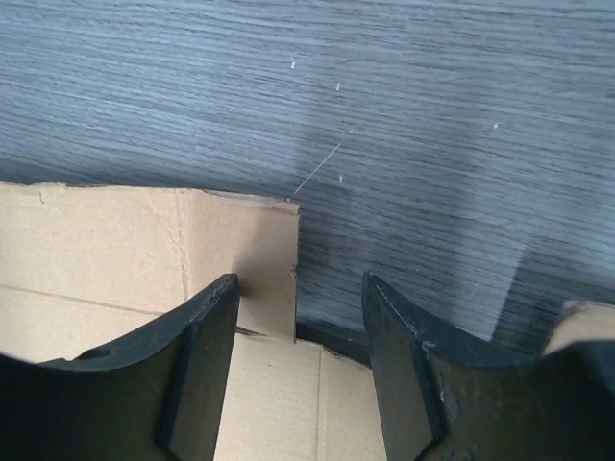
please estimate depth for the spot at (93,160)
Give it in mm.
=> 193 mm
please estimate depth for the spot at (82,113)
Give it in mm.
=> 191 mm
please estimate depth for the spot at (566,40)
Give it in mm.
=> 116 mm
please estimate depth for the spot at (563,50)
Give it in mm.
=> 117 mm
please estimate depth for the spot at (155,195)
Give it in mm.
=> 168 mm
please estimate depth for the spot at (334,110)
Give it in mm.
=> 145 mm
